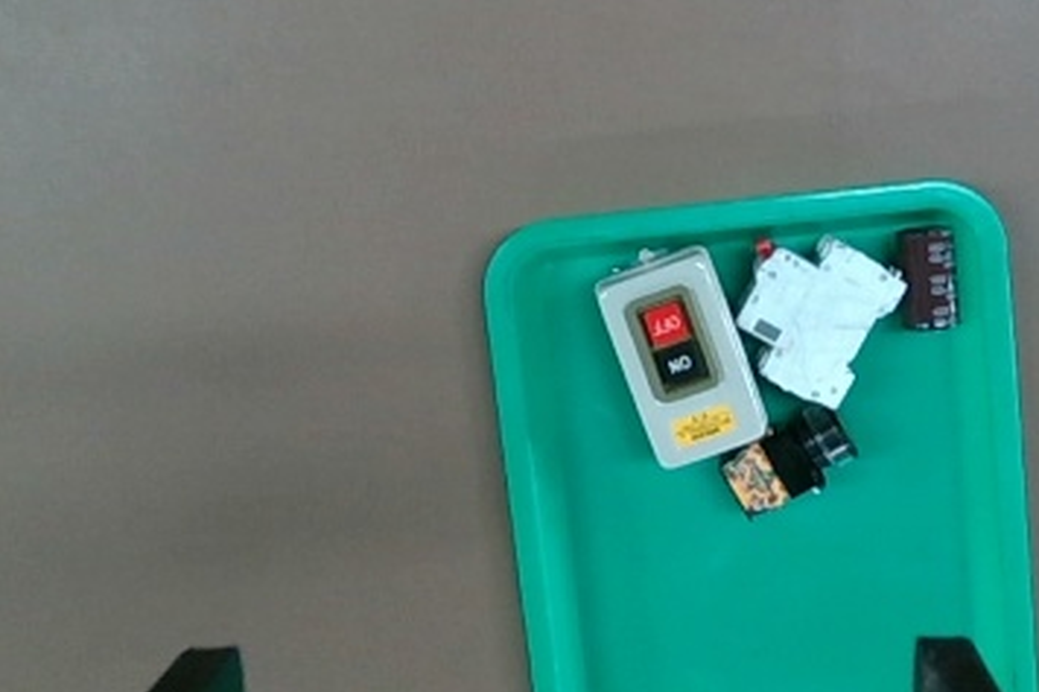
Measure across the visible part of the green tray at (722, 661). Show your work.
True span ≈ 26.3 cm
Opposite edges: (514, 536), (1022, 481)
Span in the image = √((1022 − 514)² + (536 − 481)²) = 511 px
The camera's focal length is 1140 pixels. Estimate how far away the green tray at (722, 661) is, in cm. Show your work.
Distance from the camera = focal length × true span ÷ span in the image = 1140 × 26.3 ÷ 511 = 58.7 cm
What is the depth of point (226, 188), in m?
0.588
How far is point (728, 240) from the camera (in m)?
0.582
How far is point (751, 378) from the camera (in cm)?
56.0
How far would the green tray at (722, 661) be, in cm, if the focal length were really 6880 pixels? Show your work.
Distance from the camera = focal length × true span ÷ span in the image = 6880 × 26.3 ÷ 511 = 354.1 cm
